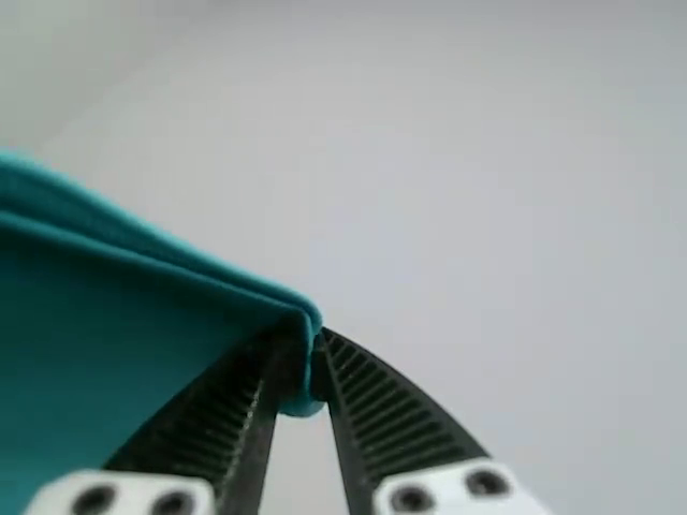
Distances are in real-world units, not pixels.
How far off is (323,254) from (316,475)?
0.176 m

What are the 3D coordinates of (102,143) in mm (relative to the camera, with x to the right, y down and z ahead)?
(-243, -112, 506)

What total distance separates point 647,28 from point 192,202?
498mm

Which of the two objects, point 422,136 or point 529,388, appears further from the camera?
point 422,136

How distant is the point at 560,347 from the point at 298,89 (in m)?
0.352

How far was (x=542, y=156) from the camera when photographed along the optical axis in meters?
0.451

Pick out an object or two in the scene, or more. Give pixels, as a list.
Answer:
- teal shirt (130, 311)

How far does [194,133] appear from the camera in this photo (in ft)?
1.643

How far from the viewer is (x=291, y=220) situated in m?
0.447

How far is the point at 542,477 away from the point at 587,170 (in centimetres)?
26.5

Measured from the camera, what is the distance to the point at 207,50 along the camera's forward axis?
551mm

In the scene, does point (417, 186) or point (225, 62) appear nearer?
point (417, 186)

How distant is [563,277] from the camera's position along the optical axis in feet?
1.318

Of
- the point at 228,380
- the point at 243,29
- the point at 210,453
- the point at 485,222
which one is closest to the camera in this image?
the point at 210,453

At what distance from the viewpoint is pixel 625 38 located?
0.503m

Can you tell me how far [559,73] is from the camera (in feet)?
1.609

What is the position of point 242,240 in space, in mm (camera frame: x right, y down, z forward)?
(-87, -10, 443)

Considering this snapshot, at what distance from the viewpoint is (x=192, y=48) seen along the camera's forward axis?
1.821ft
